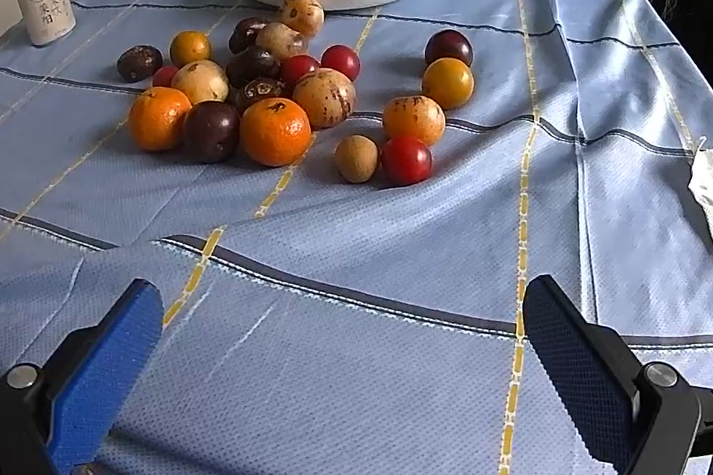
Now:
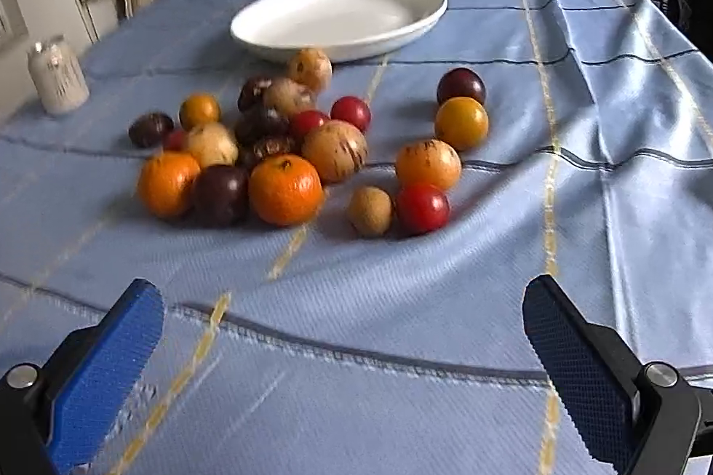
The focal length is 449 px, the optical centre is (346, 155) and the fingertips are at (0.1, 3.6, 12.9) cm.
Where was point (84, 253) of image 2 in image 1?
[70, 184]
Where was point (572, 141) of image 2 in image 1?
[551, 113]
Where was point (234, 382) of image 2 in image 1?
[224, 314]
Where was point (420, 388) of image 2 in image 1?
[399, 330]
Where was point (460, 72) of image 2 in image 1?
[450, 34]
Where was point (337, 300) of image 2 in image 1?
[323, 241]
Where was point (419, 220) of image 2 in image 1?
[403, 172]
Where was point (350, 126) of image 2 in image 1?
[341, 75]
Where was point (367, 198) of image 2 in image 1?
[354, 146]
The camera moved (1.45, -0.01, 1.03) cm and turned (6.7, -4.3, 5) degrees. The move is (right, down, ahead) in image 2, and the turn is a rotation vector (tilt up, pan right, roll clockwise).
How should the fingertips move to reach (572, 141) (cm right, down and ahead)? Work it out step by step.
Same point in image 1: (551, 113)
Lens distortion: too large to triangulate
Depth ≈ 28.8 cm
Right of the camera ≈ 15.9 cm
Down from the camera ≈ -1.0 cm
Offset = (right, down, depth) − fingertips = (15.9, -1.0, 28.8) − (0.1, 3.6, 12.9) = (15.8, -4.6, 15.9) cm
Between the fingers? no
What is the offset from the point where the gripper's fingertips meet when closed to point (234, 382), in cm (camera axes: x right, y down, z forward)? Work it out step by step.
Same point in image 1: (224, 314)
Lens distortion: too large to triangulate
Depth ≈ 17.4 cm
Right of the camera ≈ -4.9 cm
Down from the camera ≈ 9.9 cm
Offset = (right, down, depth) − fingertips = (-4.9, 9.9, 17.4) − (0.1, 3.6, 12.9) = (-5.0, 6.3, 4.5) cm
Between the fingers? no
